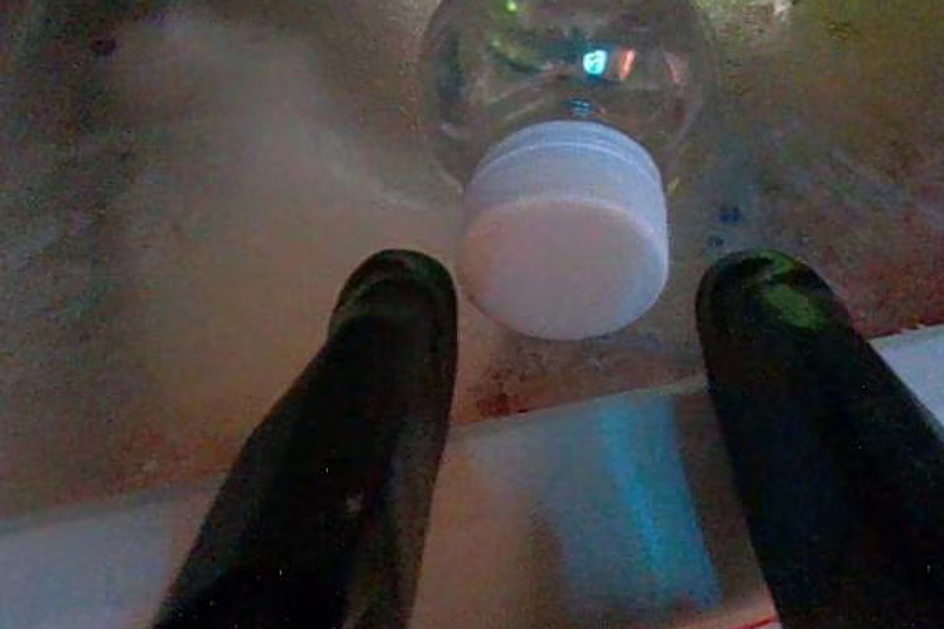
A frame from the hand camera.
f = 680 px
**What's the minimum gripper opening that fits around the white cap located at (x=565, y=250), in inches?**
Maybe 1.0 inches.

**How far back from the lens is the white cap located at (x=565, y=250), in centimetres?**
The white cap located at (x=565, y=250) sits about 8.5 centimetres away.

